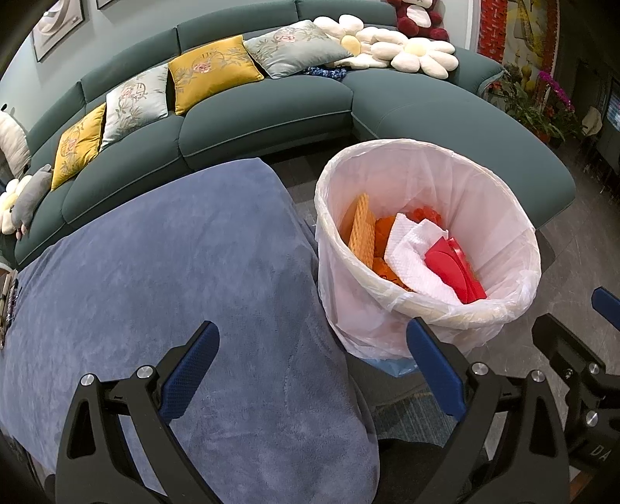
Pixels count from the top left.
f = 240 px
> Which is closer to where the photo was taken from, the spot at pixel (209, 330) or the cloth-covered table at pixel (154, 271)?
The spot at pixel (209, 330) is the nearer one.
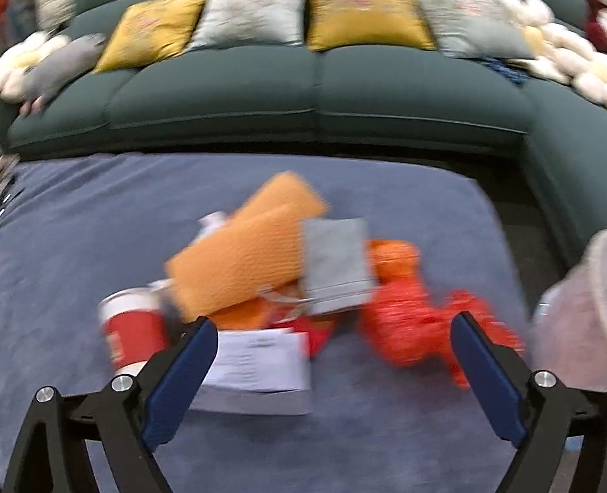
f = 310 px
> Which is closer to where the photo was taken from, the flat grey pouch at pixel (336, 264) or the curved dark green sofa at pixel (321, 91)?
The flat grey pouch is the nearer one.
